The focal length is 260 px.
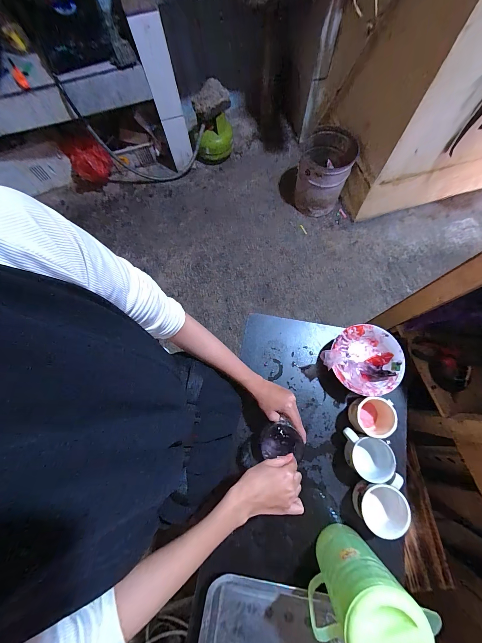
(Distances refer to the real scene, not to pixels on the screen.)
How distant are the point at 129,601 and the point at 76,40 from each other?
215.6 cm

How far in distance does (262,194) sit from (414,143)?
83.6 centimetres

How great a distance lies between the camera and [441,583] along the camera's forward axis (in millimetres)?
567

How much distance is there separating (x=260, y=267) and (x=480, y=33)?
115.8 cm

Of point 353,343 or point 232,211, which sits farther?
point 232,211

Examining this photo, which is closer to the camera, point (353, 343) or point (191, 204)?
point (353, 343)

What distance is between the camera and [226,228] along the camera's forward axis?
1.580 m

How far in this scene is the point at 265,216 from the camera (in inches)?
63.24

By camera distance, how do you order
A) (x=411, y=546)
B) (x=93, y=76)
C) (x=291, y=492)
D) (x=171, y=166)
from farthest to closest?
(x=171, y=166) → (x=93, y=76) → (x=411, y=546) → (x=291, y=492)

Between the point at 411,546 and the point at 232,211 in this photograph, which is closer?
the point at 411,546

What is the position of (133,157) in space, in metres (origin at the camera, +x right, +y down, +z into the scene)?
(-0.728, -1.114, 1.745)

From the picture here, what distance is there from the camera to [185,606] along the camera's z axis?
0.977m

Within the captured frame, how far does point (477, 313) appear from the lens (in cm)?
58.5

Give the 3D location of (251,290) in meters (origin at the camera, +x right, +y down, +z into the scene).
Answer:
(0.058, -0.175, 1.449)

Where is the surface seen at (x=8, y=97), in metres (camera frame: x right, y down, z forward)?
(-1.235, -1.188, 1.362)

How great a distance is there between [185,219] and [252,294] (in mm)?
674

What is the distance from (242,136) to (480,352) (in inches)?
77.93

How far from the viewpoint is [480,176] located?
1.522 m

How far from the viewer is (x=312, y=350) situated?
629mm

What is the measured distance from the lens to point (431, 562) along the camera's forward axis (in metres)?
0.585

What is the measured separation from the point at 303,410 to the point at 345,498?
18.8cm

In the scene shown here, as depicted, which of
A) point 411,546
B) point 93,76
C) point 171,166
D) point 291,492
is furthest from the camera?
point 171,166

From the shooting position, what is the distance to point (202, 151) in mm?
1704
